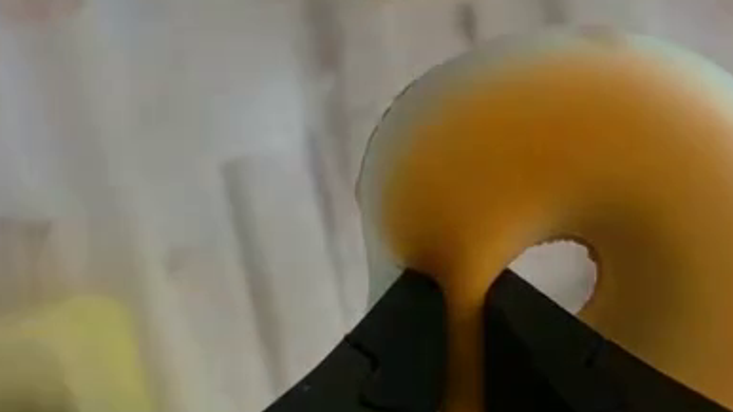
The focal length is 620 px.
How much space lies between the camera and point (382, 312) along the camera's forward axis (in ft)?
0.27

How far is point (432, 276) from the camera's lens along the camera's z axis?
0.301 feet

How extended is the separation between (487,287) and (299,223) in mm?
218

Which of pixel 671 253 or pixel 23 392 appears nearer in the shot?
pixel 671 253

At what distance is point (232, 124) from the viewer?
0.975 ft

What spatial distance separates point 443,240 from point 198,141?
23.1cm

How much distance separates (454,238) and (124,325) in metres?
0.27

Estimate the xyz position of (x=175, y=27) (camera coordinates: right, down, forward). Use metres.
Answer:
(-0.088, -0.083, 0.290)

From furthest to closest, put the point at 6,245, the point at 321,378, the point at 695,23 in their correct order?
the point at 6,245 → the point at 695,23 → the point at 321,378

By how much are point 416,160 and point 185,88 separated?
23.1 cm

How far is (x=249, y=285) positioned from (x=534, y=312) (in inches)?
9.60

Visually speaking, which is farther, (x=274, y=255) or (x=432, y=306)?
(x=274, y=255)

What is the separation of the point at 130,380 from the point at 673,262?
293mm

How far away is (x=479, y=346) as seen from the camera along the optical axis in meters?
0.09

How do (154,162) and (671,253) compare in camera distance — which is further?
(154,162)

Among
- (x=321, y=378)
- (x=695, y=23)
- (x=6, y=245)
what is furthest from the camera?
(x=6, y=245)

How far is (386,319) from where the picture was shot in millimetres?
80

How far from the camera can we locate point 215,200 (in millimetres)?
304

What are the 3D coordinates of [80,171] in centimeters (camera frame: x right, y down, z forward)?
(-13.6, -1.7, 30.4)

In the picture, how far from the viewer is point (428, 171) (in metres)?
0.09

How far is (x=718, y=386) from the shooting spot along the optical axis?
8.6 centimetres

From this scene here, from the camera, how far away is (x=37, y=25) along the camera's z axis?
0.960 ft

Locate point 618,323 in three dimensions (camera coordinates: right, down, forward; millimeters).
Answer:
(37, 17, 90)
